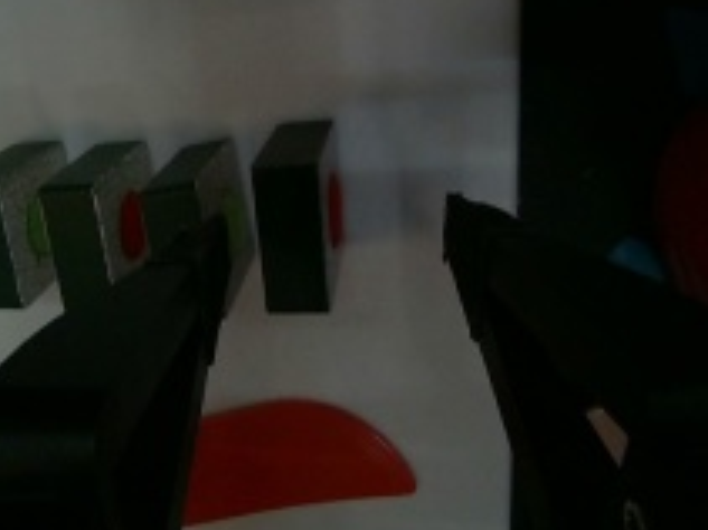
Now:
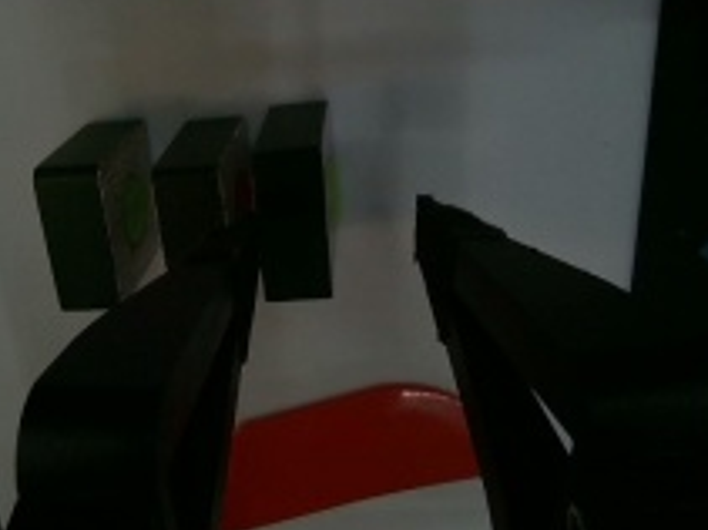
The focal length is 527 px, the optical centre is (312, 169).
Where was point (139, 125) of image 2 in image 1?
[55, 146]
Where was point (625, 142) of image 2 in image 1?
[497, 175]
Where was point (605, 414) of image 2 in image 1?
on the gripper
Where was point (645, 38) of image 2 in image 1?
[507, 75]
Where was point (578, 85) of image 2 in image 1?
[446, 119]
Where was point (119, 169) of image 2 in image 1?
[24, 185]
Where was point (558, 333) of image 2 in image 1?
on the gripper
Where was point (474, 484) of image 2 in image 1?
[380, 505]
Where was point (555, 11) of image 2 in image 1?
[418, 49]
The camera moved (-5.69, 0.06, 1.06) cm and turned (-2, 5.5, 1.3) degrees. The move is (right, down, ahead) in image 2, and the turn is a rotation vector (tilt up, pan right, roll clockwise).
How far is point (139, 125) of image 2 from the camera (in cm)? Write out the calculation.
Match in image 1: (55, 146)
Lens distortion: small, but non-square pixels can throw off triangulation
Depth by eye: about 17.1 cm
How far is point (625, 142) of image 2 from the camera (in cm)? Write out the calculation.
Match in image 1: (497, 175)
Lens distortion: small
Corrected for the turn = (497, 175) rotated by (2, -5.5, -1.3) degrees = (442, 153)
Disparity in x = 442 - 625 = -183 px
Pixels from centre = 442 - 312 = 130 px
Depth = (focal length * move right - pixels from centre * move ahead) / disparity = (527 * (-5.69) - 130 * 1.06) / (-183) = (-2998.63 - 137.8) / (-183) = -3136.43 / (-183) = 17.1 cm
